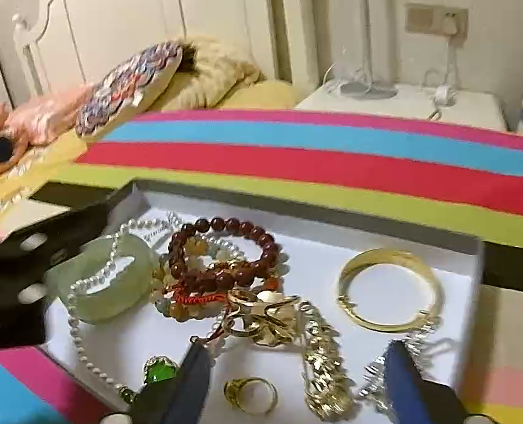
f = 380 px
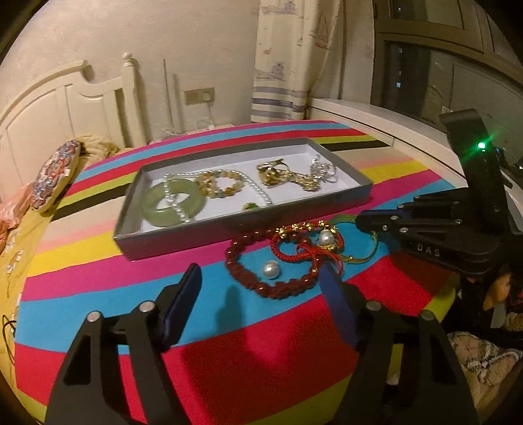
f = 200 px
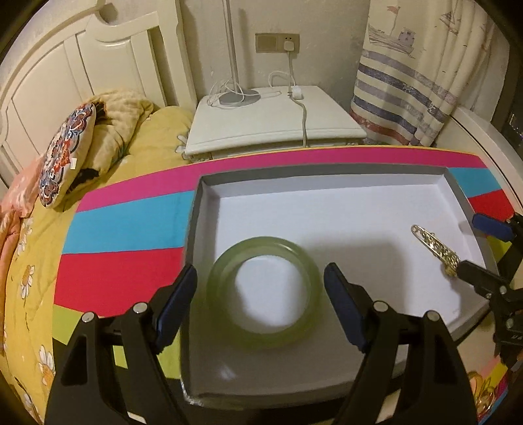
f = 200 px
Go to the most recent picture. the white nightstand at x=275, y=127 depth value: 52.1 centimetres
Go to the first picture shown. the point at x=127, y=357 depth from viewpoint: 21.1 centimetres
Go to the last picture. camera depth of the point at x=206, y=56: 58.7 centimetres
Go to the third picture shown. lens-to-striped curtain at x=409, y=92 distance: 42.5 centimetres
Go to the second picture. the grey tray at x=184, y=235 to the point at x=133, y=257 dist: 6.3 centimetres
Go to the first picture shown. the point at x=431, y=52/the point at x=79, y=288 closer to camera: The point at x=79, y=288
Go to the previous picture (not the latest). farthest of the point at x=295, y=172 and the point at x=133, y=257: The point at x=295, y=172
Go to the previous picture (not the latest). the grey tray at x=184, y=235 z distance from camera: 17.5 centimetres
